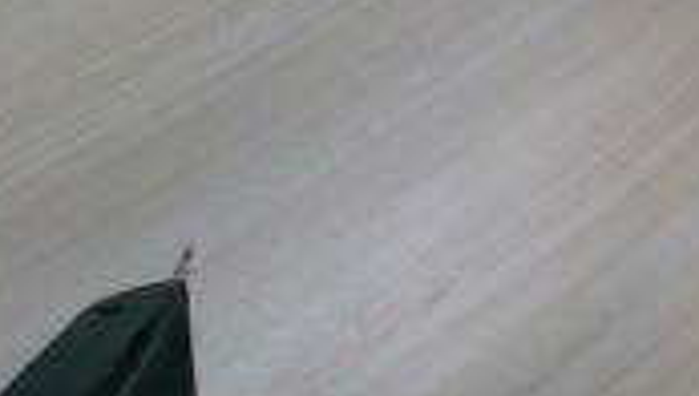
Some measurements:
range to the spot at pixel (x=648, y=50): 6.6 in
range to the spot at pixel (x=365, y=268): 5.5 in
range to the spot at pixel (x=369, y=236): 5.6 in
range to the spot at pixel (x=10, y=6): 6.5 in
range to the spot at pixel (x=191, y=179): 5.8 in
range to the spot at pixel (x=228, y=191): 5.8 in
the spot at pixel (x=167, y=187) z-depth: 5.8 in
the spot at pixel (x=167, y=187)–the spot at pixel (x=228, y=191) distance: 0.4 in
